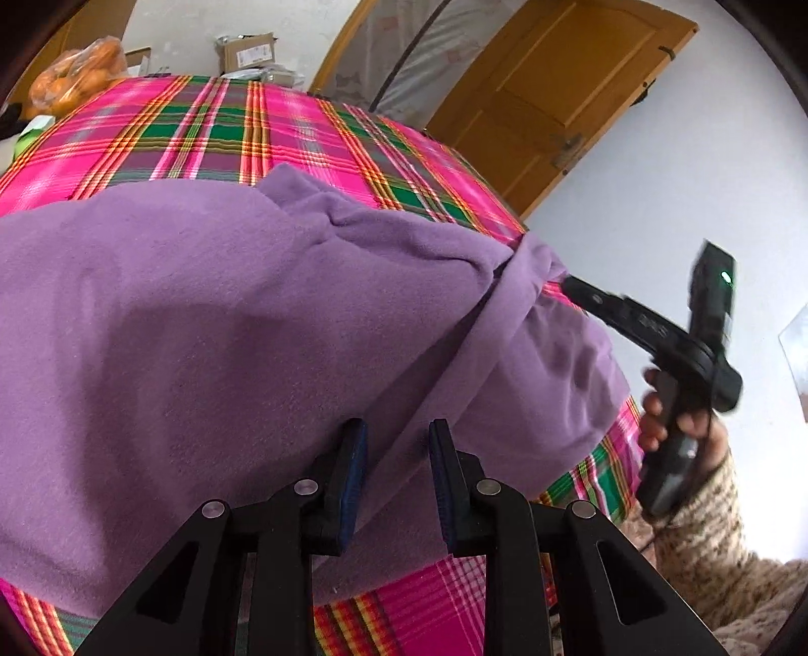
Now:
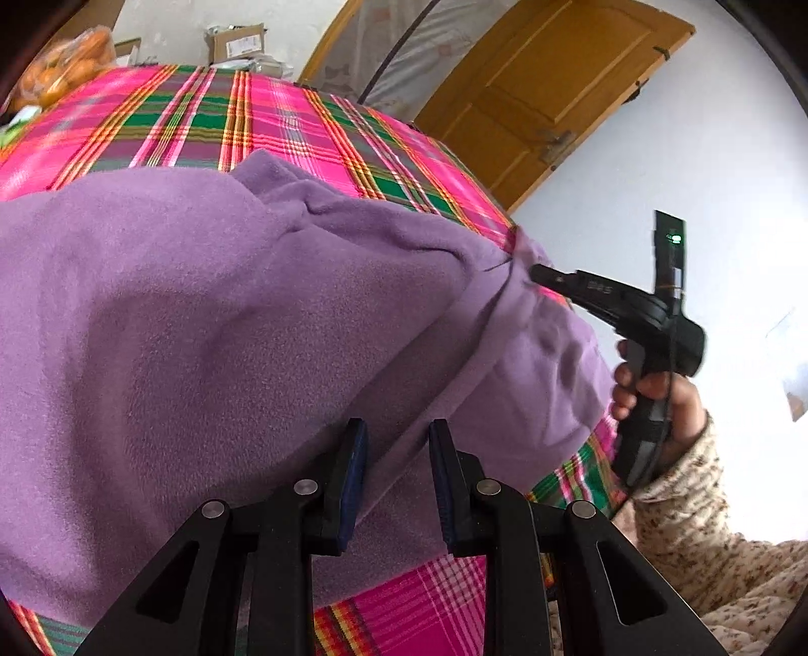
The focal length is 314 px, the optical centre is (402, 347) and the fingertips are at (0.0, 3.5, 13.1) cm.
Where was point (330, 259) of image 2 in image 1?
[354, 270]
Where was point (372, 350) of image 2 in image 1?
[394, 355]
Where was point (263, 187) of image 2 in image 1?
[287, 200]
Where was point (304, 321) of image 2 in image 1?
[331, 328]
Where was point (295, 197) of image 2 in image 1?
[318, 209]
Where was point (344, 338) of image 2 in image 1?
[368, 344]
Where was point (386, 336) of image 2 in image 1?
[407, 342]
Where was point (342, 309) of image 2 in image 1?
[366, 316]
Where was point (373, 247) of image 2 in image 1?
[394, 257]
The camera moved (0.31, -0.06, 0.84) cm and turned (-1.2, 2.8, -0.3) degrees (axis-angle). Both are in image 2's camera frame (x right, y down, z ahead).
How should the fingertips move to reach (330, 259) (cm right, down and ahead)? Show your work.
Same point in image 1: (354, 270)
Lens distortion: small
Corrected for the turn = (354, 270) rotated by (1.2, -2.8, 0.3) degrees = (338, 262)
Disparity in x = 338 - 330 = 8 px, too small to triangulate
Estimated depth ~ 13.5 cm
Right of the camera ~ -3.2 cm
Down from the camera ~ -4.0 cm
From the fingertips = (right, down, depth) - fingertips = (-3.2, -4.0, 13.5) - (0.0, 3.5, 13.1) = (-3.2, -7.5, 0.4) cm
Between the fingers? no
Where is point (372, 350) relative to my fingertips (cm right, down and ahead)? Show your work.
Same point in image 1: (394, 355)
Lens distortion: small
Corrected for the turn = (394, 355) rotated by (1.2, -2.8, 0.3) degrees = (379, 348)
Disparity in x = 379 - 372 = 7 px, too small to triangulate
Estimated depth ~ 13.0 cm
Right of the camera = (x - centre x) * depth / focal length = (372 - 402) * 13.0 / 314 = -1.2 cm
Down from the camera = (y - centre y) * depth / focal length = (350 - 347) * 13.0 / 314 = 0.1 cm
From the fingertips = (right, down, depth) - fingertips = (-1.2, 0.1, 13.0) - (0.0, 3.5, 13.1) = (-1.2, -3.4, -0.1) cm
Between the fingers? no
